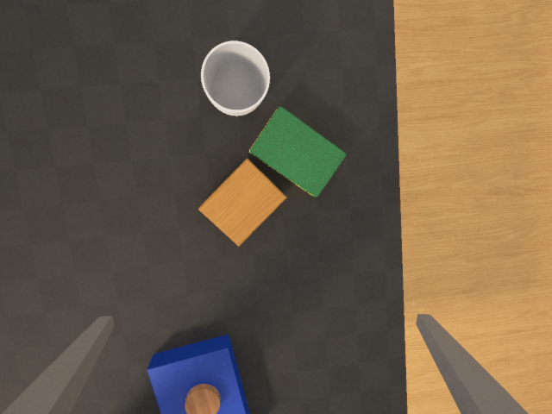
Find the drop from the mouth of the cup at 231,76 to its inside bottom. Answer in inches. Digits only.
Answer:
2
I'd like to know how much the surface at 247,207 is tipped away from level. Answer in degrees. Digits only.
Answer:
0
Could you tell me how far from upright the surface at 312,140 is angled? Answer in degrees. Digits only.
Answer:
90
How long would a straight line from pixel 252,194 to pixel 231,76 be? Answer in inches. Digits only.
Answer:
5
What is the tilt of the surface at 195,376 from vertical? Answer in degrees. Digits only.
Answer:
90
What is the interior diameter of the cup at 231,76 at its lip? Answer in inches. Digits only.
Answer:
2
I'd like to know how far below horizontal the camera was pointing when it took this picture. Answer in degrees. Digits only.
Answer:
79
